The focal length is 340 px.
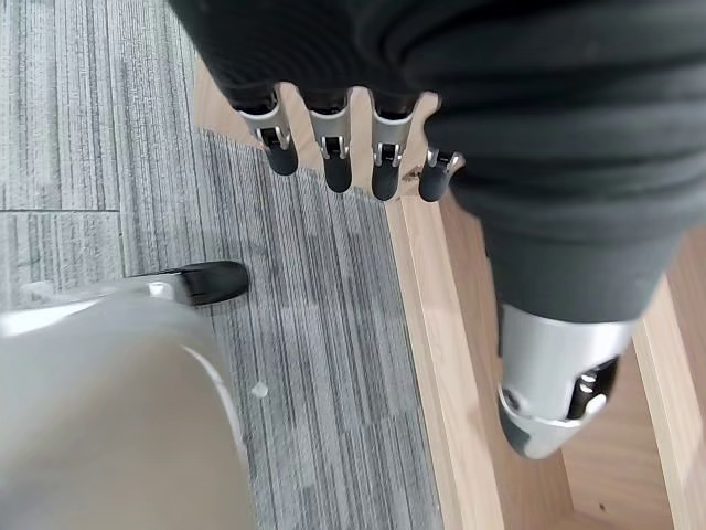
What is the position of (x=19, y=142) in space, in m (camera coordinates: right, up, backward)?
(-0.492, 0.204, -0.493)

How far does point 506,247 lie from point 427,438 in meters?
0.761

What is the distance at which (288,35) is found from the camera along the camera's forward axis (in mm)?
65

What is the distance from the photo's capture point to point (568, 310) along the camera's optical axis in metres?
0.062

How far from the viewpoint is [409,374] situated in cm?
74.5

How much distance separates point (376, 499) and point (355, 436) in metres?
0.126

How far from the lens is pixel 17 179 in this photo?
485 mm

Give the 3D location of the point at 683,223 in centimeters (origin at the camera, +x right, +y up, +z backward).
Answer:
(4.8, 0.9, -5.1)

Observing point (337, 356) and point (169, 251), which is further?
point (337, 356)

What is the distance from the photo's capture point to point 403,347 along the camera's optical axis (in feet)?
2.458

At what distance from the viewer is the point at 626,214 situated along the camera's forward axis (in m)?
0.051

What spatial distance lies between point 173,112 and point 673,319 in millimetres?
793

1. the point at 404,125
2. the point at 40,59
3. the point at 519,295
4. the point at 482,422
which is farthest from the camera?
the point at 482,422

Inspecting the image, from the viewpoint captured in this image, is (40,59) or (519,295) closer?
(519,295)

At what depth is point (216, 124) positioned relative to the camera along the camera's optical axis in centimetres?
56.5

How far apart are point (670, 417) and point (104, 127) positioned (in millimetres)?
853

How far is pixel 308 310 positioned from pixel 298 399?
0.161 metres

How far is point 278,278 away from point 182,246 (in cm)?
16.6

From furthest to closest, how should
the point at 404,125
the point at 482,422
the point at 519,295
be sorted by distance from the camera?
the point at 482,422, the point at 404,125, the point at 519,295

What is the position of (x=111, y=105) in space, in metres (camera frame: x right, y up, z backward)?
(-0.401, 0.289, -0.558)

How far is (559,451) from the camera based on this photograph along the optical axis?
79.9 cm

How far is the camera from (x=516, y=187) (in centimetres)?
5.7

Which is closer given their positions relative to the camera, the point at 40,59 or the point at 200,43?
the point at 200,43
